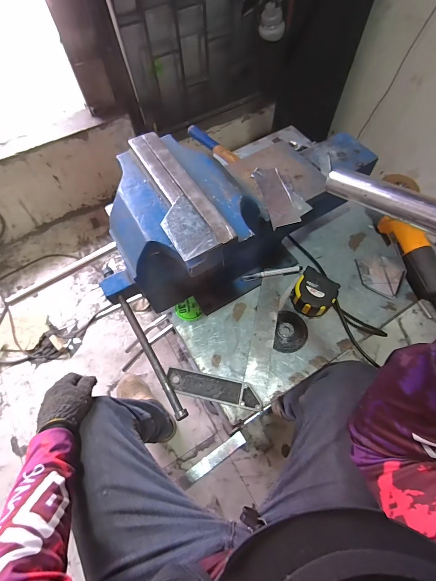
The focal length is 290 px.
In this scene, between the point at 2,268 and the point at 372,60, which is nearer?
the point at 372,60

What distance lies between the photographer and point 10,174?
1.145 metres

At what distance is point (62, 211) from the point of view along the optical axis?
4.515ft

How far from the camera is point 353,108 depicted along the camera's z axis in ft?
4.071

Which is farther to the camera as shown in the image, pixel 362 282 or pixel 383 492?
pixel 362 282

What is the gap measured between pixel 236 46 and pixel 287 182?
126.8 centimetres

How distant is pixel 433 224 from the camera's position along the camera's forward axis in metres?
0.221

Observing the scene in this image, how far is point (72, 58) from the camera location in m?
1.038

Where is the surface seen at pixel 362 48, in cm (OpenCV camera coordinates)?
(57.0, -95.3, 114.2)

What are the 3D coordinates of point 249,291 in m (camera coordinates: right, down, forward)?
(0.069, 0.002, 0.630)

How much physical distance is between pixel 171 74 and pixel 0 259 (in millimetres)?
1135

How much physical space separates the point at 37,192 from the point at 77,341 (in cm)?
67.2

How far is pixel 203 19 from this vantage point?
1159mm

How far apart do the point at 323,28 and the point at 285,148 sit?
3.079ft

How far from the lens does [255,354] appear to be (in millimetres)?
563

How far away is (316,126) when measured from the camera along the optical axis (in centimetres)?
134.0

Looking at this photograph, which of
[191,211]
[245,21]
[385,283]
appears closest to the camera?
[191,211]

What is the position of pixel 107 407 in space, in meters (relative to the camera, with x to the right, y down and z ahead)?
(-0.222, 0.233, 0.581)

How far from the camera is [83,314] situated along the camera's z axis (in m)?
1.203

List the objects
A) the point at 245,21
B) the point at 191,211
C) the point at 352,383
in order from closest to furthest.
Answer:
the point at 191,211, the point at 352,383, the point at 245,21

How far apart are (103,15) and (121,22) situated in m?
0.125

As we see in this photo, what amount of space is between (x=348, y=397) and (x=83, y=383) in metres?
0.483

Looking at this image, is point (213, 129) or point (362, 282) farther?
point (213, 129)
